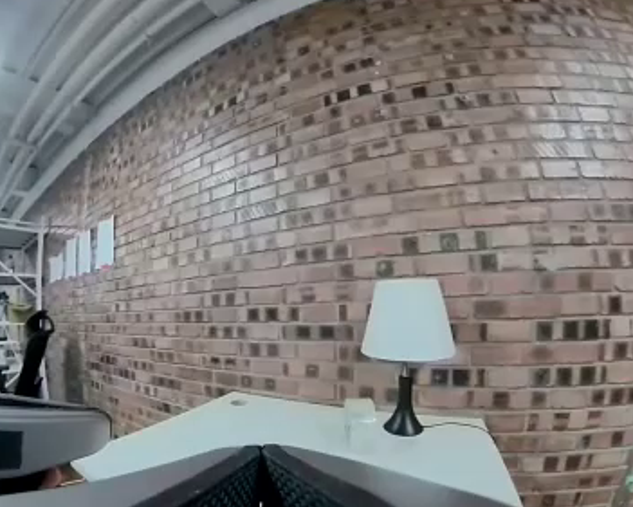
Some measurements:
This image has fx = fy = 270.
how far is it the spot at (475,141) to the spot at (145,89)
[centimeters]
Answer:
174.4 cm.
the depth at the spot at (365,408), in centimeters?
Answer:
48.5 cm.
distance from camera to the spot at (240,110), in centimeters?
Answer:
107.3 cm.
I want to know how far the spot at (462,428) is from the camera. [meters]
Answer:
0.549 m.
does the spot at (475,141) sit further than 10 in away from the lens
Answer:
Yes.
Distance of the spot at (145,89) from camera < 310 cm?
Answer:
Yes.
